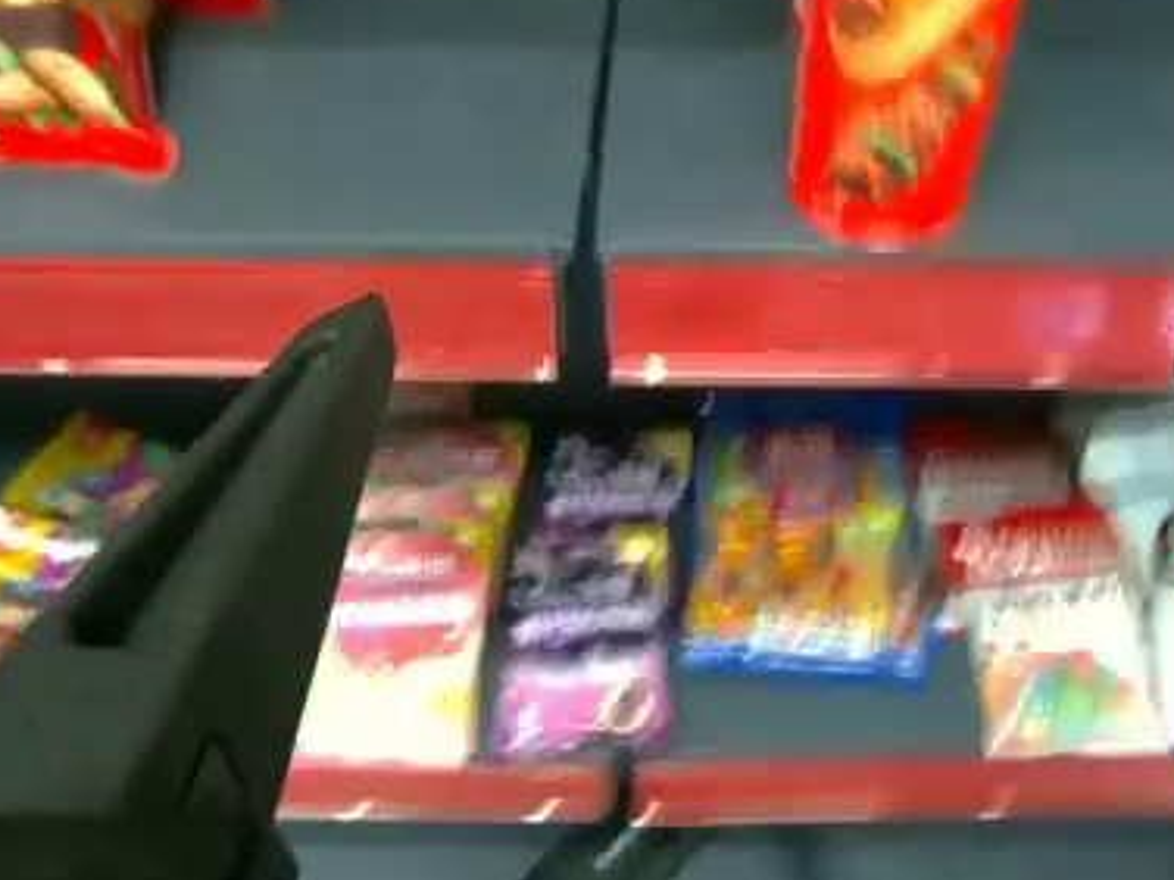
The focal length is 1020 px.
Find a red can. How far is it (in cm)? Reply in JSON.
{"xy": [916, 7], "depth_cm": 29.4}
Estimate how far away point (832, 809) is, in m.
0.669
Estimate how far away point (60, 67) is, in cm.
36.5
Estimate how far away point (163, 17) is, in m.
0.464
